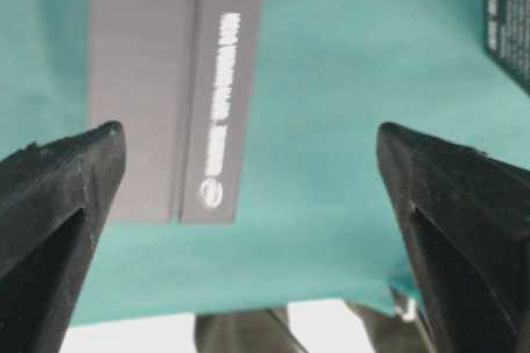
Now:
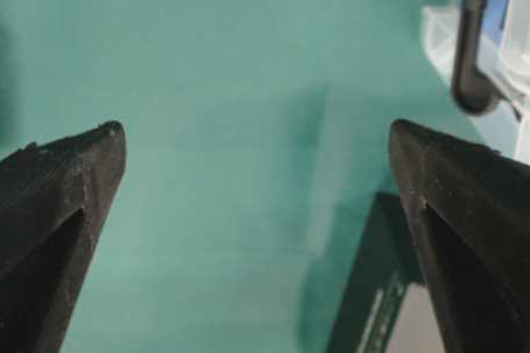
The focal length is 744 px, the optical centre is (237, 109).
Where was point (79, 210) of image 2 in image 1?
on the gripper
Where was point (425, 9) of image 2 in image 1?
out of view
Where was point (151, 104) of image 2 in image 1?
out of view
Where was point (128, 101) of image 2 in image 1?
out of view
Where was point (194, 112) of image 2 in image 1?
out of view
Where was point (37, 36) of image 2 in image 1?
out of view
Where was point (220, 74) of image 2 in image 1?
out of view
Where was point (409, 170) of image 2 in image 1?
on the gripper
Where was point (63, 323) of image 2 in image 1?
on the gripper
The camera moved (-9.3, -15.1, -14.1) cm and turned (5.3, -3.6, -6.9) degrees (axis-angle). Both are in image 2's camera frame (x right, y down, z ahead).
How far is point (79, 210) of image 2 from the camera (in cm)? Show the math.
In image 1: it moves with the camera, so can't triangulate
Depth ≈ 14.3 cm
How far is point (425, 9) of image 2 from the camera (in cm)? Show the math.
In image 1: out of view, so can't triangulate
Depth ≈ 39.0 cm
